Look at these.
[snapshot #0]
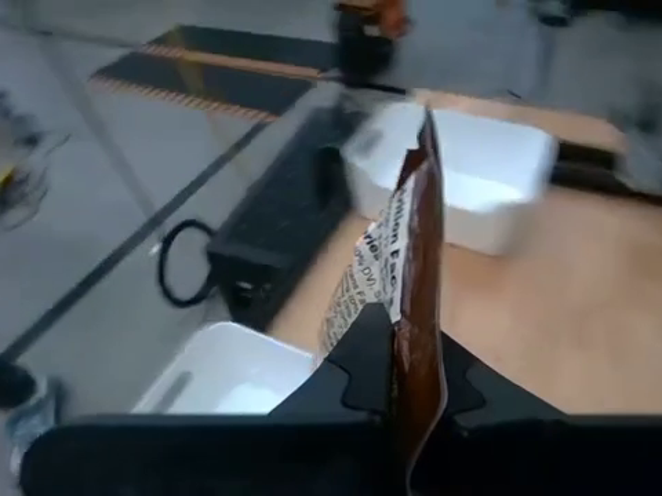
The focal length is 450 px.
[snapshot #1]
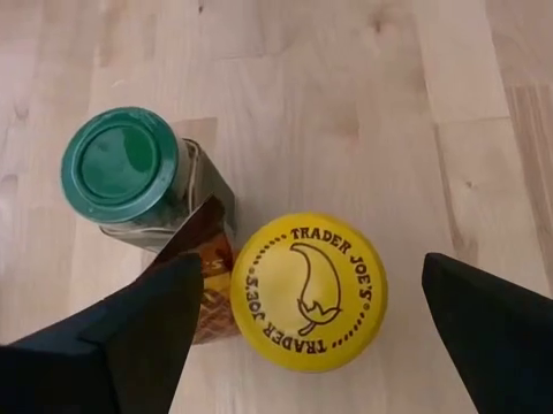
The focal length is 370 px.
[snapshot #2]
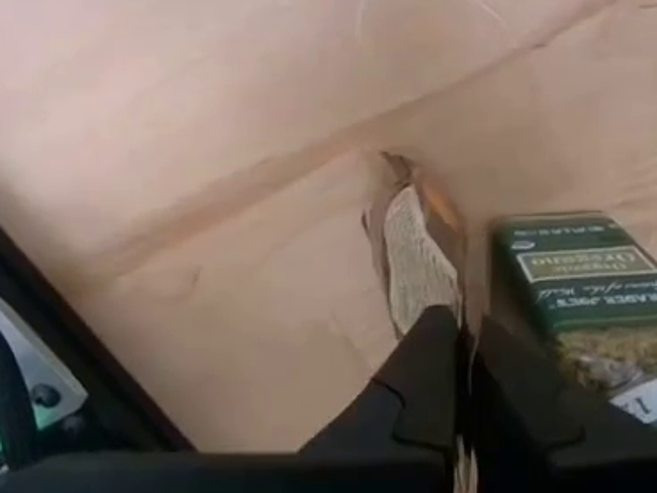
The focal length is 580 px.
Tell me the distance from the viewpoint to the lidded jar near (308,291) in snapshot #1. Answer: 0.11 metres
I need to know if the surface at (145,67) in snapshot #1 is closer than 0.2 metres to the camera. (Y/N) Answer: N
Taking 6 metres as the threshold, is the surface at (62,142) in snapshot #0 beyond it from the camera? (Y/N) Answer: N
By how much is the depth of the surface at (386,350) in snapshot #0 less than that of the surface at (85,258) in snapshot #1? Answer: 0.16 metres
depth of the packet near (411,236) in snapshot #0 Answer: 0.08 metres
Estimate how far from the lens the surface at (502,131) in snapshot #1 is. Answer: 0.23 metres
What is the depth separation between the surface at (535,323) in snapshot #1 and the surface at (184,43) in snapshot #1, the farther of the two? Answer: 0.21 metres
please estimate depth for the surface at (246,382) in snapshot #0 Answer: 0.37 metres
